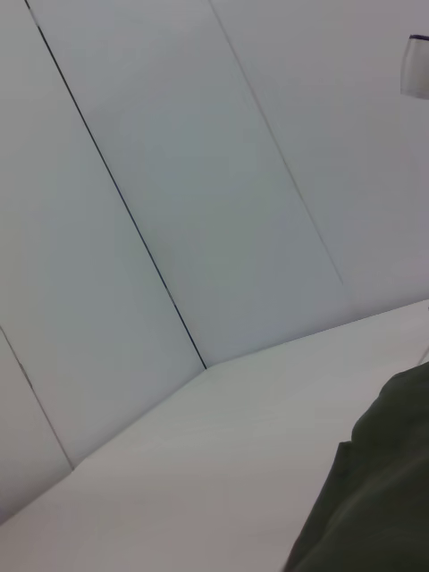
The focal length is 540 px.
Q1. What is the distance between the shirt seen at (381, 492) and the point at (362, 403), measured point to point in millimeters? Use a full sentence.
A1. The direct distance between the shirt seen at (381, 492) and the point at (362, 403) works out to 194 mm.

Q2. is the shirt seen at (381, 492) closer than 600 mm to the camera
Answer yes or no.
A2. yes

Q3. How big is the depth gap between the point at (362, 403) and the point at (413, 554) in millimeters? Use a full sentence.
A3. With the point at (413, 554) set to zero depth, the point at (362, 403) sits at 271 mm.

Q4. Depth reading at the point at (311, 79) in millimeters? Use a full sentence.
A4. The point at (311, 79) appears at a camera distance of 912 mm.

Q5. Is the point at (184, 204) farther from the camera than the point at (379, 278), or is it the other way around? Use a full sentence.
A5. In this photo, of the point at (184, 204) and the point at (379, 278), the more distant one is the point at (184, 204).

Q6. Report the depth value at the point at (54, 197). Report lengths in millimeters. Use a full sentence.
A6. Looking through the camera, the point at (54, 197) is about 1079 mm away.

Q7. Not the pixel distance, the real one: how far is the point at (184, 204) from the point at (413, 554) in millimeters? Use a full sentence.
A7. As the crow flies, the point at (184, 204) to the point at (413, 554) is 884 mm.

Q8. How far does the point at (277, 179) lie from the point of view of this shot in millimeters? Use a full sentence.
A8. The depth of the point at (277, 179) is 1002 mm.

